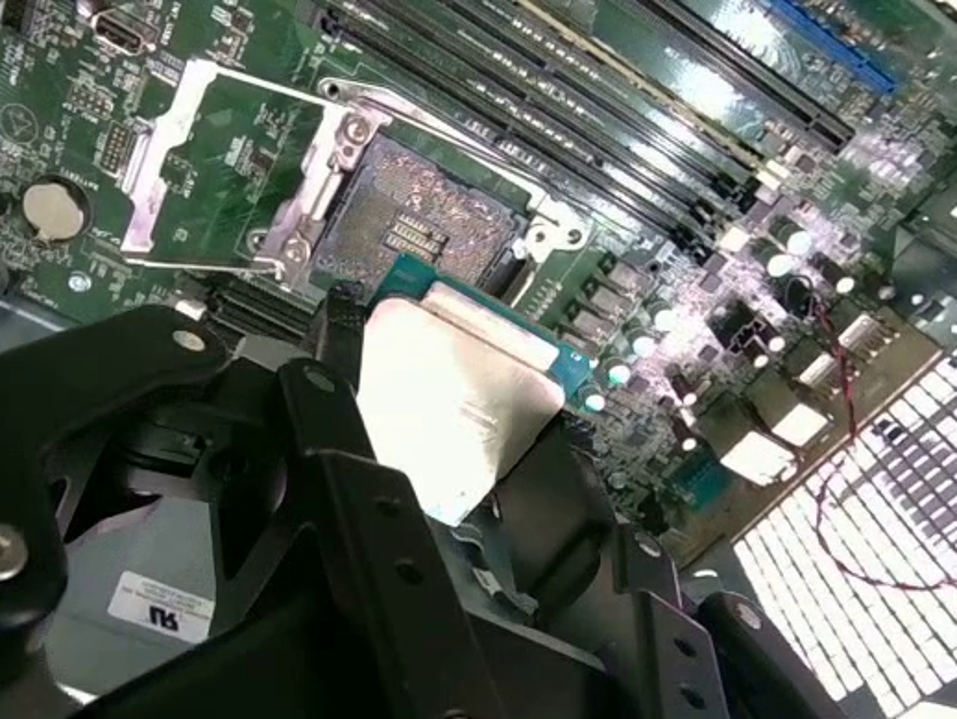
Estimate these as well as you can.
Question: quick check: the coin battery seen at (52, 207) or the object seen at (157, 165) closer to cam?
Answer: It looks like the object seen at (157, 165) is nearer.

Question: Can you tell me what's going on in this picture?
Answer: A black robotic gripper is holding a processor with a shiny metal top near an open socket on a green motherboard. Long memory slots, a coin battery and many small components surround the socket. A thin dark red wire runs along the right side.

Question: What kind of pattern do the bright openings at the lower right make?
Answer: They form a regular grid of white, roughly rectangular openings separated by dark lines.

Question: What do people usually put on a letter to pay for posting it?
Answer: A postage stamp

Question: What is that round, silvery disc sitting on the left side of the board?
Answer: A coin cell battery

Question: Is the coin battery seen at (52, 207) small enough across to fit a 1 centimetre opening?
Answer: No.

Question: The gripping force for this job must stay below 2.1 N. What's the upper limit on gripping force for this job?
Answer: 2.1 N

